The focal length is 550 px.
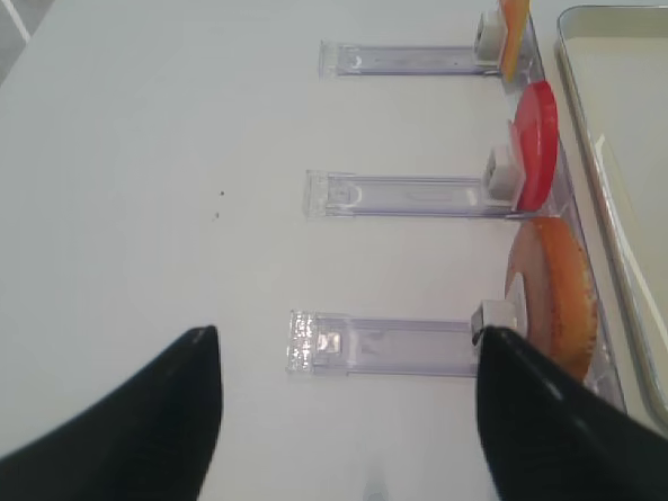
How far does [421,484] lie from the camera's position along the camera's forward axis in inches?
11.75

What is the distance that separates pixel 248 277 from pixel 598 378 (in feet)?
0.733

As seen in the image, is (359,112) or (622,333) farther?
(359,112)

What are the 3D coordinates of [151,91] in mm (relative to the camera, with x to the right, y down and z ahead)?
(-163, -142, 491)

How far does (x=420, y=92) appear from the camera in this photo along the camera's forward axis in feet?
1.536

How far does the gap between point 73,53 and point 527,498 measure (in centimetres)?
56.5

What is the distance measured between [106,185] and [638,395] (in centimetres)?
39.1

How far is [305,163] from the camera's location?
1.419ft

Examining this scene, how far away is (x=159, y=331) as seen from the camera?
365mm

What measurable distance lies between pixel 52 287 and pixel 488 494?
0.308 m

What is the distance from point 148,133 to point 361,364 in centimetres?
27.1

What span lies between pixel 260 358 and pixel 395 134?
209mm

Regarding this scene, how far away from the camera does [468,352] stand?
333mm

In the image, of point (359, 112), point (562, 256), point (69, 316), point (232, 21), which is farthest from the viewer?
point (232, 21)

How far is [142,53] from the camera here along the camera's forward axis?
0.521 metres

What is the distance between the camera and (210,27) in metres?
0.536

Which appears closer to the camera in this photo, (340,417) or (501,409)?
(501,409)

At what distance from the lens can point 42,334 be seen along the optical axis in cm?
37.2

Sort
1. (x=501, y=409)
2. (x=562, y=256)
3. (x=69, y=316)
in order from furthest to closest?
(x=69, y=316)
(x=562, y=256)
(x=501, y=409)

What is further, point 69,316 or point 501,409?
point 69,316

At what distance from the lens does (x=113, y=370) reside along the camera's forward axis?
354 millimetres

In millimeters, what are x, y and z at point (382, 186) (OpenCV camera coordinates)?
(37, -48, 412)

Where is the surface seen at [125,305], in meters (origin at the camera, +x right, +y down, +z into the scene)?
(-0.139, 0.037, 0.377)
